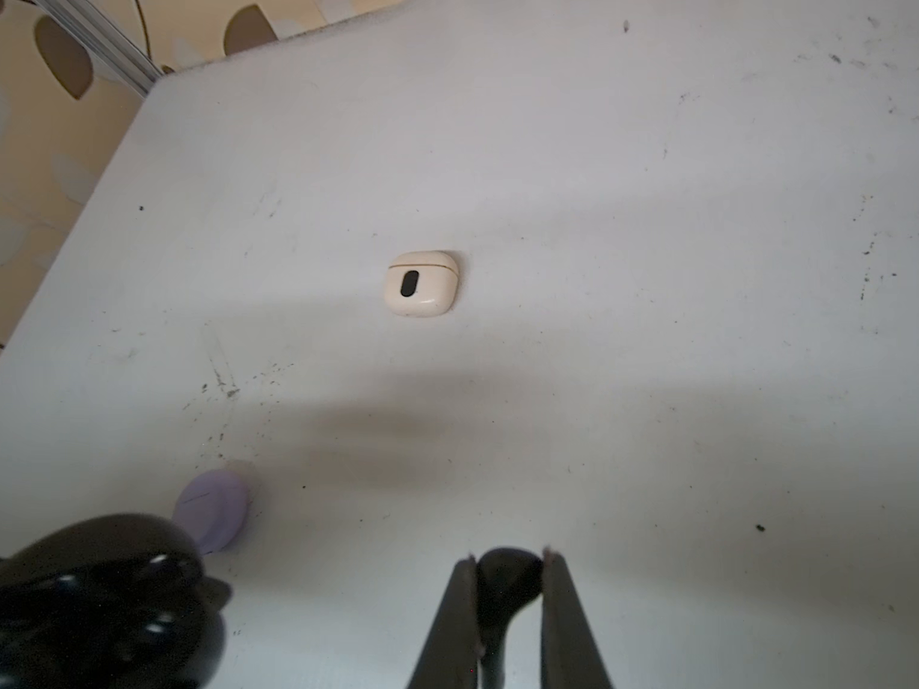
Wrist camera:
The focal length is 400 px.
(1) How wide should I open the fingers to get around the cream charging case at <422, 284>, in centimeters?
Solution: Around 5.2 cm, I'd say.
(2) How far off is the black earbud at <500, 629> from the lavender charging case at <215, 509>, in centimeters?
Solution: I get 25.4 cm.
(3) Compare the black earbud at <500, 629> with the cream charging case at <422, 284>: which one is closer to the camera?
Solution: The black earbud, I think.
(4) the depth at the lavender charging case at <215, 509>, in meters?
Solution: The camera is 0.257 m from the lavender charging case at <215, 509>.
